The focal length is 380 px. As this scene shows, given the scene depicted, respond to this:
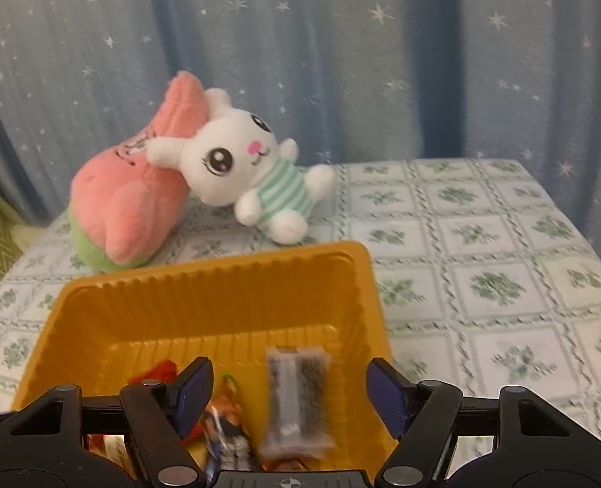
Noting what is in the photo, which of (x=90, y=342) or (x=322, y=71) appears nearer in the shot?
(x=90, y=342)

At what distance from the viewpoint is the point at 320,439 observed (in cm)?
22.3

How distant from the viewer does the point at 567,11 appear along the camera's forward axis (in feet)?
1.314

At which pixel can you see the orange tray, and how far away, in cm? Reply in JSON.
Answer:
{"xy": [209, 285], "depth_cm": 30.0}

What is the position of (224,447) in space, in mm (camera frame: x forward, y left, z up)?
(212, 47, -126)

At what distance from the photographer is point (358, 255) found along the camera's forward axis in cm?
28.0

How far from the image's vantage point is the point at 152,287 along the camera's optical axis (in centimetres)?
30.3

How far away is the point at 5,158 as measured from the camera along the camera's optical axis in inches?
39.46

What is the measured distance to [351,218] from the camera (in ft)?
1.478

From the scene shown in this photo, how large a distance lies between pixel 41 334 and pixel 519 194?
1.819 feet

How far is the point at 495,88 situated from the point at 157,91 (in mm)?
642

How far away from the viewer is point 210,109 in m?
0.413

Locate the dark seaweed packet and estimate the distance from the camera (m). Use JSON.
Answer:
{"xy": [297, 401], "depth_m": 0.241}

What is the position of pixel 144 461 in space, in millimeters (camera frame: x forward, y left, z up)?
(57, 28, -39)

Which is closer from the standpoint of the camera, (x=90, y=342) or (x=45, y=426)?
(x=45, y=426)

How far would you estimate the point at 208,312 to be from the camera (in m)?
0.312

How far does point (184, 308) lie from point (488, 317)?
261 millimetres

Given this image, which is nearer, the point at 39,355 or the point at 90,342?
the point at 39,355

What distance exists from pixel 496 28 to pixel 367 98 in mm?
240
